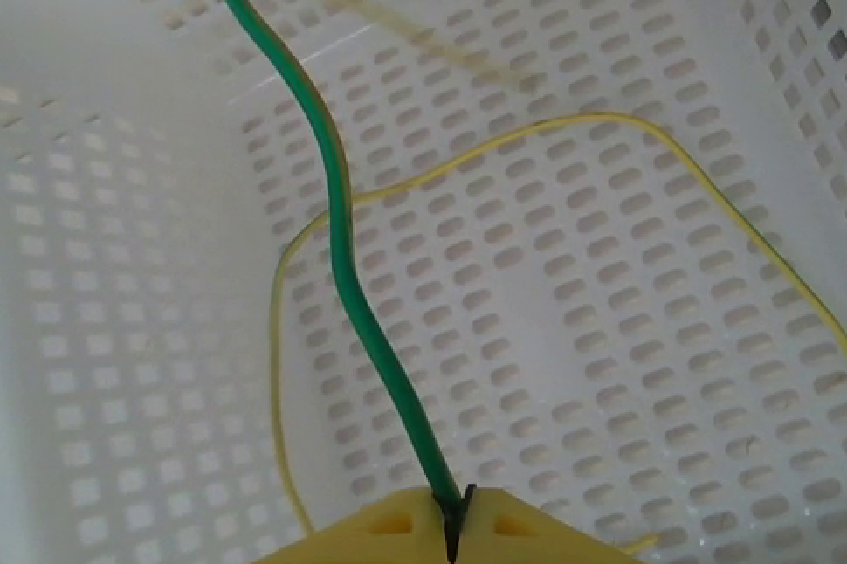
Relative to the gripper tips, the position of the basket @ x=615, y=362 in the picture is higher.
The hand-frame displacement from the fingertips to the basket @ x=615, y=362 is 54 mm right, 54 mm down and 122 mm forward.
